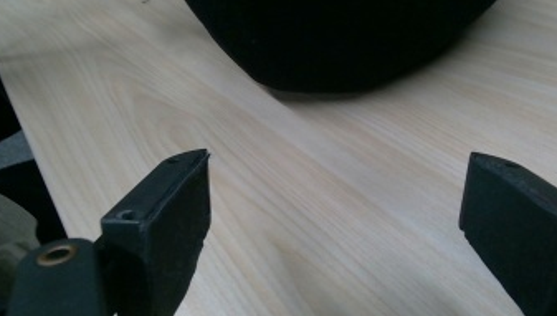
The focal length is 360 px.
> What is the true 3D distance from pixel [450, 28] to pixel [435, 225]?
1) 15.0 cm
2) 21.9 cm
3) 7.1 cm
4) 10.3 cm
4
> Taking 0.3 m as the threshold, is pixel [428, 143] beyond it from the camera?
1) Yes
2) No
2
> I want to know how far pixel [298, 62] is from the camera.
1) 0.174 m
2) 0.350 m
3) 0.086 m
1
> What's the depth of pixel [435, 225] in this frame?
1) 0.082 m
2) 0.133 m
2
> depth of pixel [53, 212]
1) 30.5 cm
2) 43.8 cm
1
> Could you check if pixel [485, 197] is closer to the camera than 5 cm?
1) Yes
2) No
2
